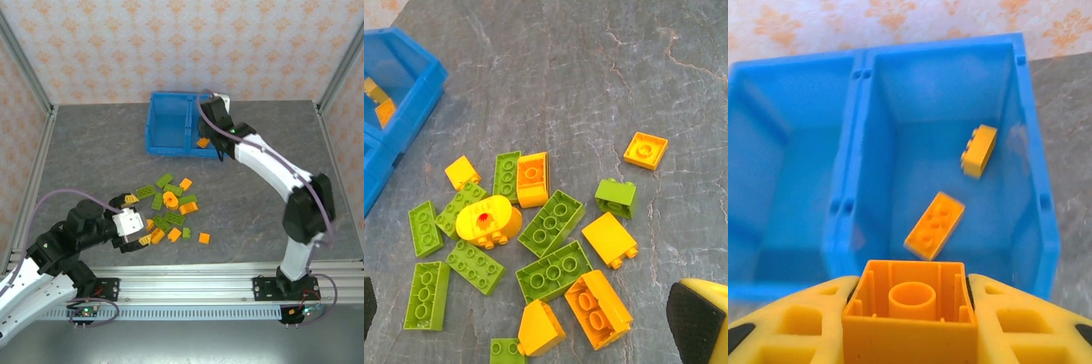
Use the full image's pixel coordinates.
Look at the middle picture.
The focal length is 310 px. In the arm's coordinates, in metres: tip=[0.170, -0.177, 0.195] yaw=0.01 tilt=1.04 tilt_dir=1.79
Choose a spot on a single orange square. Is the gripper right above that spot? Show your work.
Single orange square: pixel (645, 149)
Spot straight below the gripper: (601, 336)
Gap right in the picture ≈ 0.067 m
Gap up in the picture ≈ 0.164 m
Picture right, in the arm's axes = (cos(yaw), sin(yaw)) = (cos(0.01), sin(0.01)) = (1.000, 0.010)
Picture up, in the arm's axes = (-sin(yaw), cos(yaw)) = (-0.010, 1.000)
Move = gap right × picture right + gap up × picture up = 0.067 × (1.000, 0.010) + 0.164 × (-0.010, 1.000) = (0.065, 0.165) m
New position = tip + move = (0.170, -0.177) + (0.065, 0.165) = (0.235, -0.012) m
Length of the move = √(0.065² + 0.165²) = 0.177 m
Lined up (within 0.02 m)? 0.177 ≥ 0.02, so no
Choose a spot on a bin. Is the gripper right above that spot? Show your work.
Bin: pixel (421, 63)
Spot straight below the gripper: (601, 336)
Gap right in the picture ≈ -0.206 m
Gap up in the picture ≈ 0.369 m
Picture right, in the arm's axes = (cos(yaw), sin(yaw)) = (cos(0.01), sin(0.01)) = (1.000, 0.010)
Picture up, in the arm's axes = (-sin(yaw), cos(yaw)) = (-0.010, 1.000)
Move = gap right × picture right + gap up × picture up = -0.206 × (1.000, 0.010) + 0.369 × (-0.010, 1.000) = (-0.210, 0.367) m
New position = tip + move = (0.170, -0.177) + (-0.210, 0.367) = (-0.040, 0.190) m
Length of the move = √((-0.210)² + 0.367²) = 0.423 m
Lined up (within 0.02 m)? 0.423 ≥ 0.02, so no
